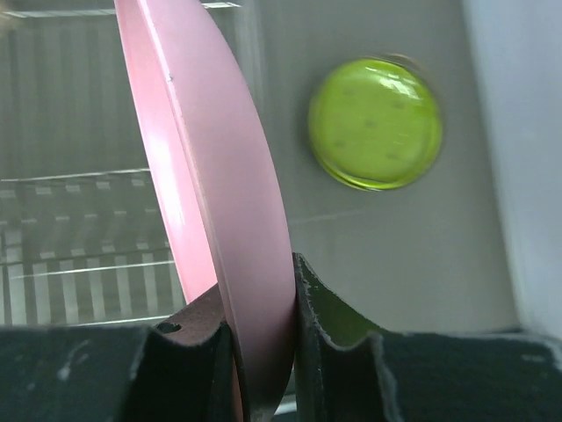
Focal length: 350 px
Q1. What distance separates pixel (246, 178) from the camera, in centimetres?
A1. 9cm

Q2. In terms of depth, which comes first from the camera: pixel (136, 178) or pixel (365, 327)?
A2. pixel (365, 327)

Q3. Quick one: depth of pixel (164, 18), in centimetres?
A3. 8cm

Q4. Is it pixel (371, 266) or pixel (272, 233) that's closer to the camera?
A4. pixel (272, 233)

